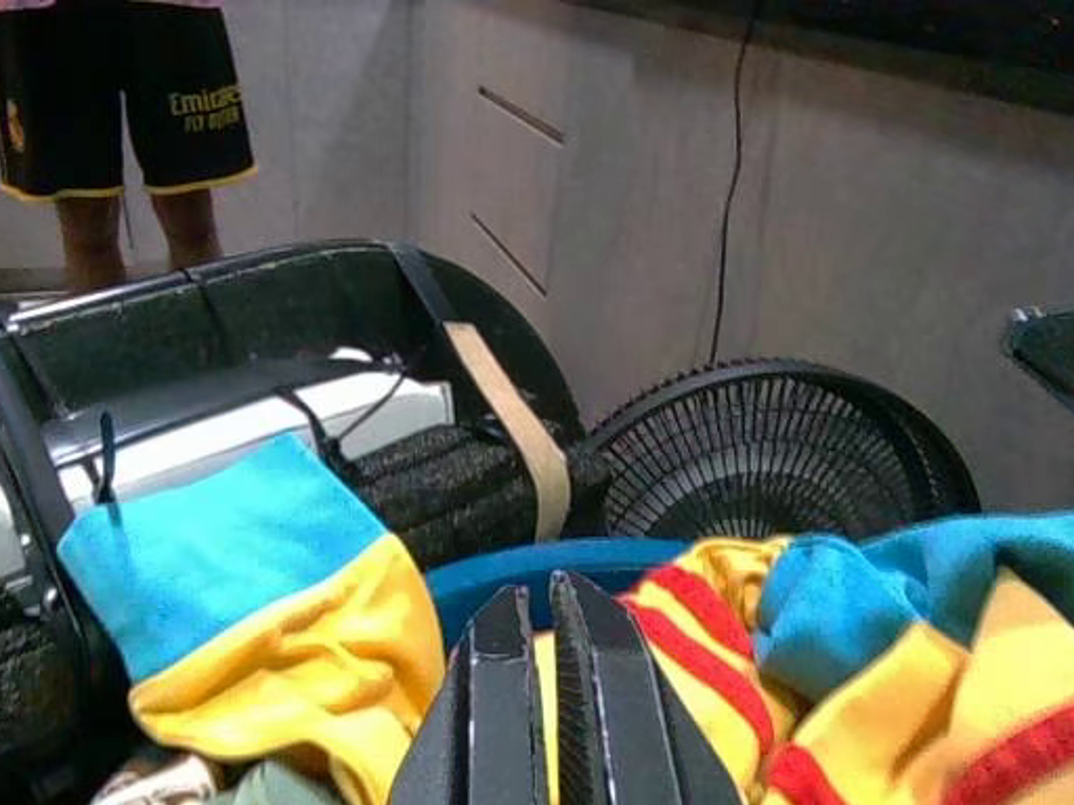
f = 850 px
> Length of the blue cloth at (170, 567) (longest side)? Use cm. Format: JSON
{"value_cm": 9.2}
